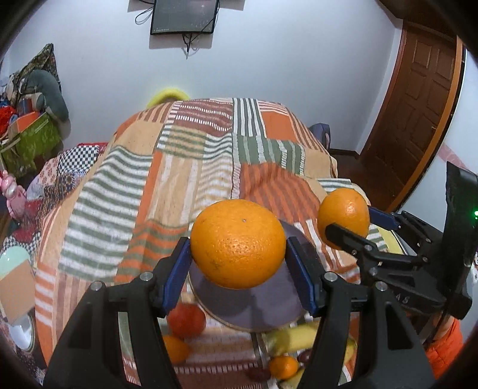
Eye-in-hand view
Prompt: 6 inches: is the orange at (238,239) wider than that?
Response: No

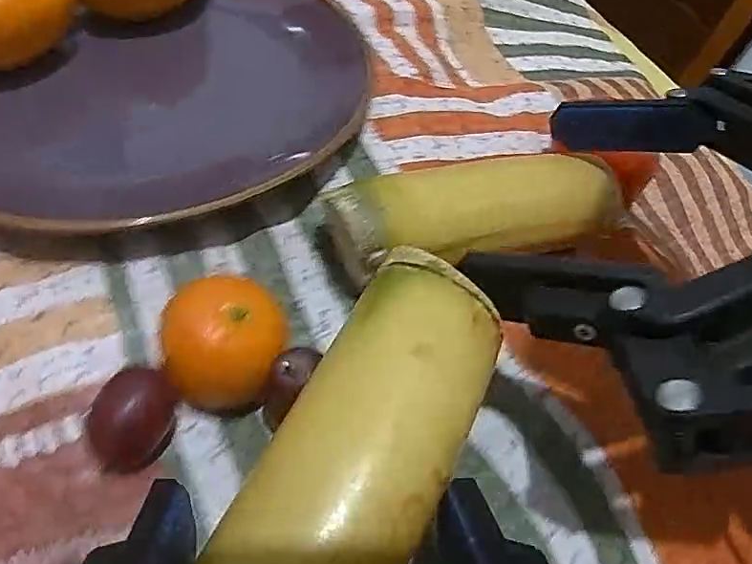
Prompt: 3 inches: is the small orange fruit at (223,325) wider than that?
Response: No

